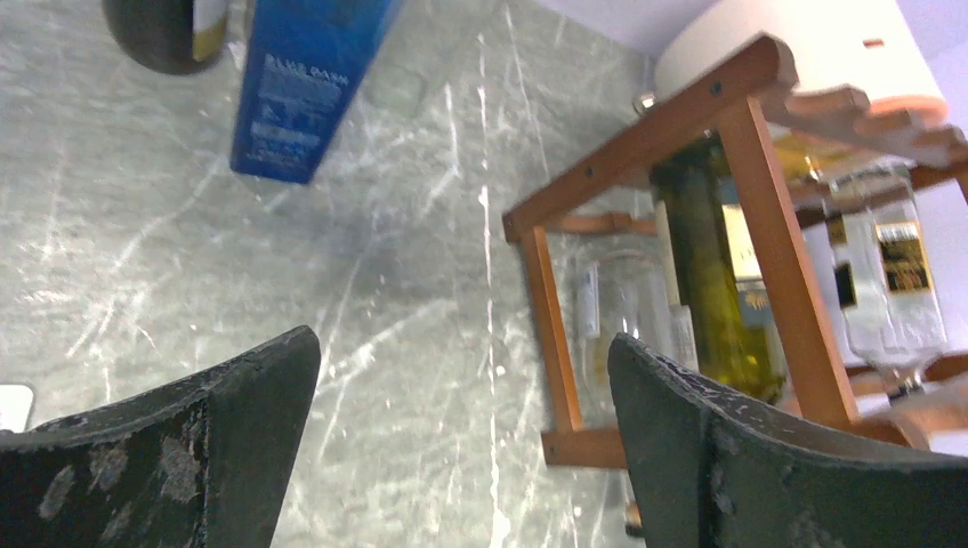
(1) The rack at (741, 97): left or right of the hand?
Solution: Right
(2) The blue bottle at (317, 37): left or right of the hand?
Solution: Left
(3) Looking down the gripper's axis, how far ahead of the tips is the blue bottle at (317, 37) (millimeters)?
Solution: 165 millimeters
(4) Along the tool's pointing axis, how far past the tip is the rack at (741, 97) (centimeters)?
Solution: 17.5 centimeters
